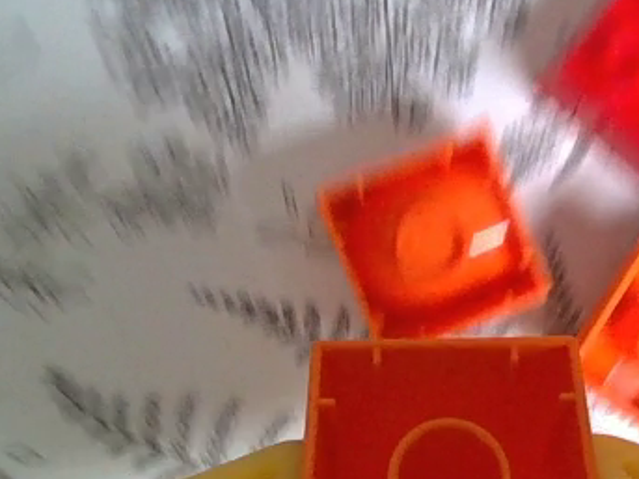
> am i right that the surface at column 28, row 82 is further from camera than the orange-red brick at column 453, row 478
yes
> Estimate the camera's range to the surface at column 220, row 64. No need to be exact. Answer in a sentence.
The surface at column 220, row 64 lies at roughly 14cm from the camera.
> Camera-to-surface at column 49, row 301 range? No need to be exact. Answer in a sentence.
From the lens, the surface at column 49, row 301 is about 14cm away.
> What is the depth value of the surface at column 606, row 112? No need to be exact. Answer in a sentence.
The surface at column 606, row 112 appears at a camera distance of 12cm.
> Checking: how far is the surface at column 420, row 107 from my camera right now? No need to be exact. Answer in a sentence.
Along the camera's viewing axis, the surface at column 420, row 107 is 14cm out.
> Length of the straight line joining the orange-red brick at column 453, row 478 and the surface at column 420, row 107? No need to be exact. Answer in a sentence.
The surface at column 420, row 107 lies at a distance from the orange-red brick at column 453, row 478 of about 8cm.
